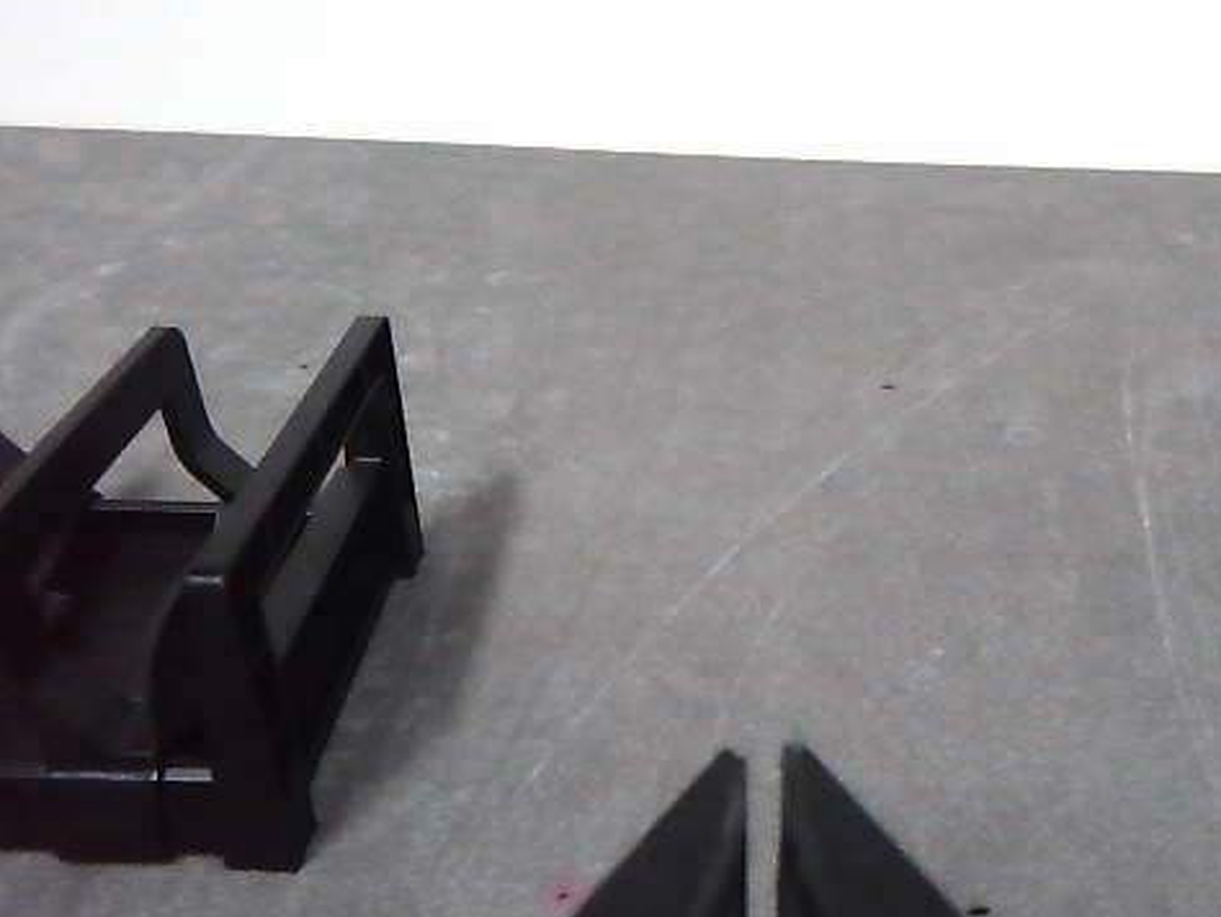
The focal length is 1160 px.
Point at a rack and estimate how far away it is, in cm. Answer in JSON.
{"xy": [199, 632], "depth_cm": 21.8}
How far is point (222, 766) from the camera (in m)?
0.238
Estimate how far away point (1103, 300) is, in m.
0.539
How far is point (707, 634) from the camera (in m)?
0.325
